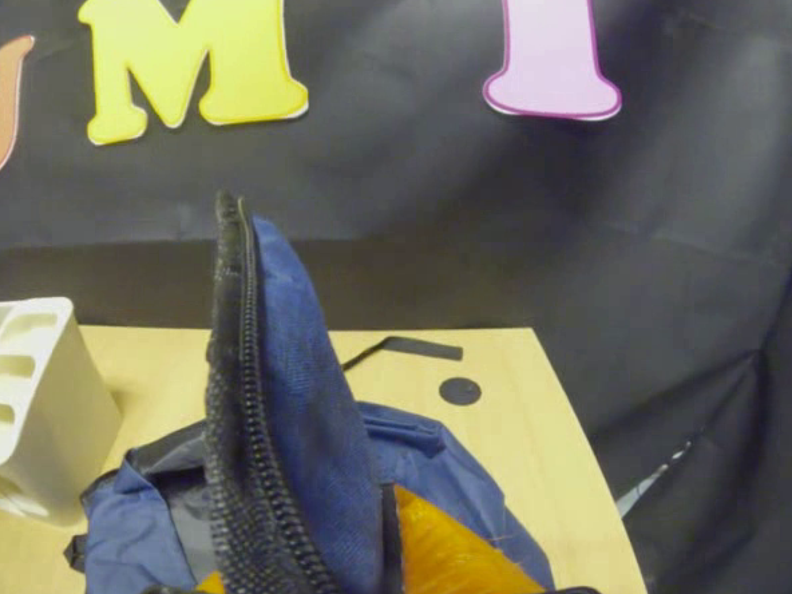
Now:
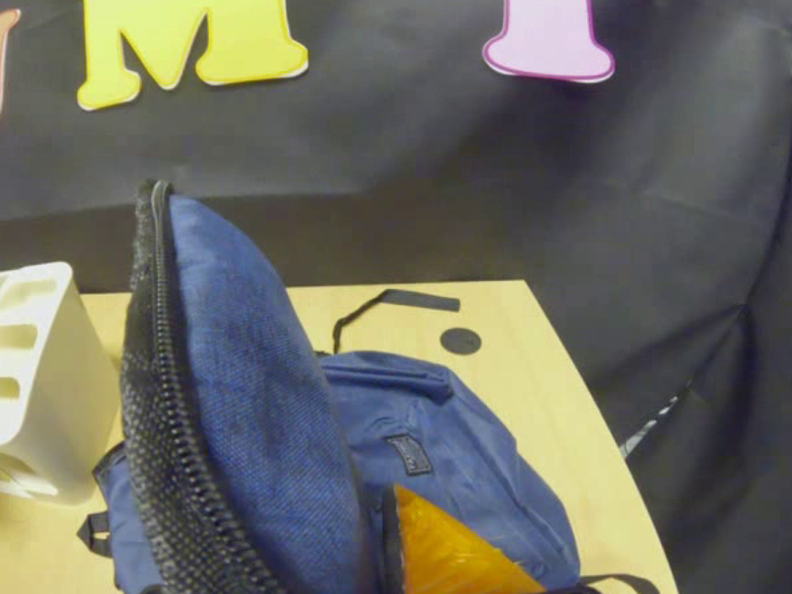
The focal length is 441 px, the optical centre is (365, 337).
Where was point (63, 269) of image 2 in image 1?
[64, 304]
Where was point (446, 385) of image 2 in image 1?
[436, 439]
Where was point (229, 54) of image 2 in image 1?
[231, 92]
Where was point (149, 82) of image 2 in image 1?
[155, 119]
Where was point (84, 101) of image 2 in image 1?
[94, 135]
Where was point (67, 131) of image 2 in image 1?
[77, 165]
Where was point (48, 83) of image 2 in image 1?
[60, 115]
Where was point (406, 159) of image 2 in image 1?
[407, 203]
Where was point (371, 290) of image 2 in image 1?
[373, 337]
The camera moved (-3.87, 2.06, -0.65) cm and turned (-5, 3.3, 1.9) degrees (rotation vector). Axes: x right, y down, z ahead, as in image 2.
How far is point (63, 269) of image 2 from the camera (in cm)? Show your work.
In image 1: (64, 304)
Lens distortion: too large to triangulate
Depth by eye ≈ 42.6 cm
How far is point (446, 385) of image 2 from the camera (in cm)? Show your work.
In image 1: (436, 439)
Lens distortion: too large to triangulate
Depth by eye ≈ 44.9 cm
